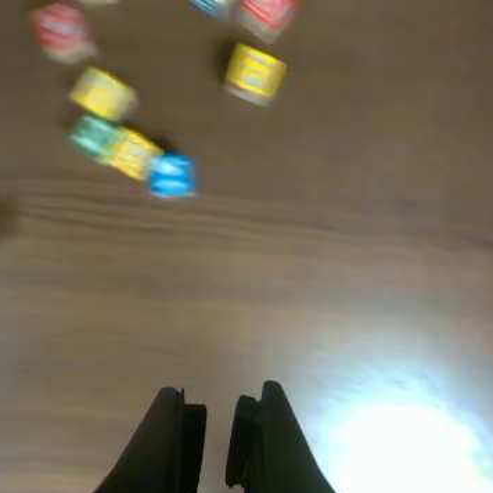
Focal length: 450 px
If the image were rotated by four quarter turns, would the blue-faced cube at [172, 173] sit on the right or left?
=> Left.
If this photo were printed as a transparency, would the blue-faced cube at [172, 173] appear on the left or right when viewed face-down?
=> Right.
